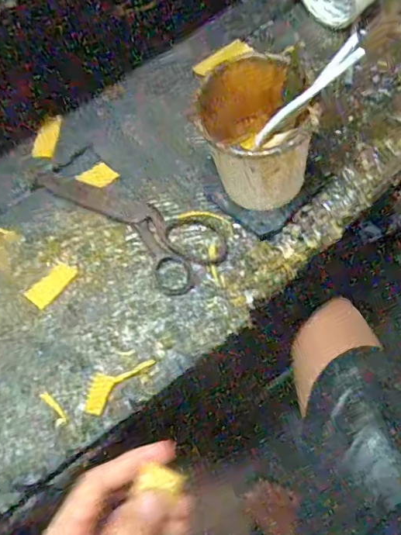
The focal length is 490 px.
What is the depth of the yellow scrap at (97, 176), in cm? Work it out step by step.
Endpoints: (75, 178), (119, 174)
Physical size ≈ 4.2 cm
Size in pixels = √((119 - 75)² + (178 - 174)²) = 44 px
Distance from the camera = focal length × physical size / size in pixels = 490 × 4.2 / 44 = 46.8 cm
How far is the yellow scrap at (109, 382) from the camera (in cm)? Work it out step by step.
Endpoints: (91, 415), (151, 359)
Physical size ≈ 6.7 cm
Size in pixels = √((151 - 91)² + (415 - 359)²) = 82 px
Distance from the camera = focal length × physical size / size in pixels = 490 × 6.7 / 82 = 40.0 cm
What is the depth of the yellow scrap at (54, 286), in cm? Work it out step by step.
Endpoints: (32, 303), (73, 266)
Physical size ≈ 5.0 cm
Size in pixels = √((73 - 32)² + (303 - 266)²) = 55 px
Distance from the camera = focal length × physical size / size in pixels = 490 × 5.0 / 55 = 44.5 cm
